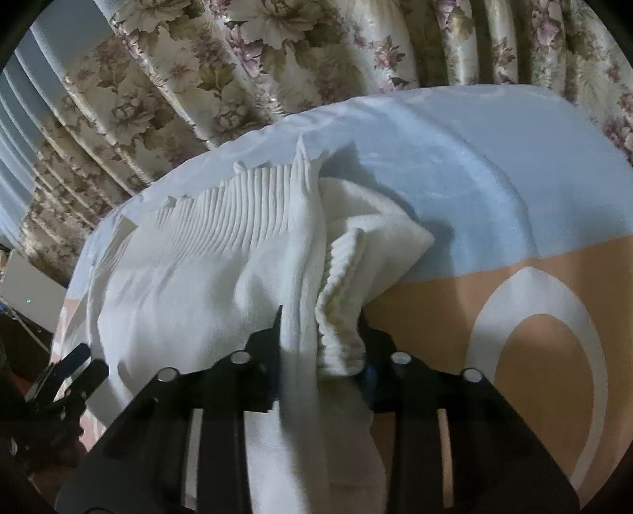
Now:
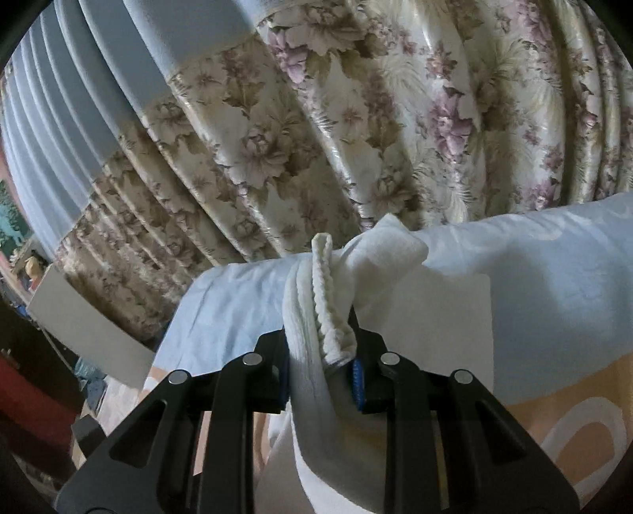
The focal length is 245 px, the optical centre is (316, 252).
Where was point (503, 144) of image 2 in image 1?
[340, 56]
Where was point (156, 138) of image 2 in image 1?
[65, 123]
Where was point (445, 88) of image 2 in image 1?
[226, 24]
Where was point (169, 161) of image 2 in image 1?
[75, 138]
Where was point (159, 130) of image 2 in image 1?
[66, 116]
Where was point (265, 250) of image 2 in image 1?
hidden
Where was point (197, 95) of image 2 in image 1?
[78, 88]
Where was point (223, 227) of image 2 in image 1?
[120, 181]
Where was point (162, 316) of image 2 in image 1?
hidden
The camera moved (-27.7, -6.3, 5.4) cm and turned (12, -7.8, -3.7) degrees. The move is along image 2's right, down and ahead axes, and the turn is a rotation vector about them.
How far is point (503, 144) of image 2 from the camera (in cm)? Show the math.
In image 1: (340, 56)
Lens distortion: too large to triangulate
Estimated depth ≈ 36.9 cm
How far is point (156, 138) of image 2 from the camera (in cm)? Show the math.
In image 1: (65, 123)
Lens distortion: too large to triangulate
Estimated depth ≈ 44.8 cm
